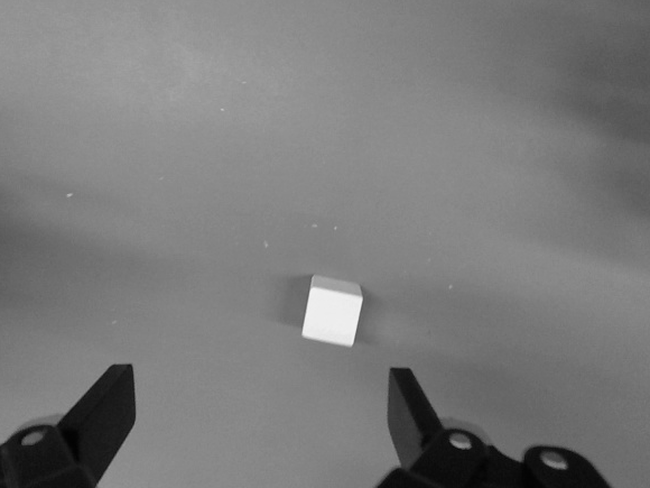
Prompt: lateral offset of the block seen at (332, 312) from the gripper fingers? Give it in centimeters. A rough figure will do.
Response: 5 cm right or so.

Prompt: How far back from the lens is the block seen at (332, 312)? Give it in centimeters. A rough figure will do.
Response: 41 cm or so.

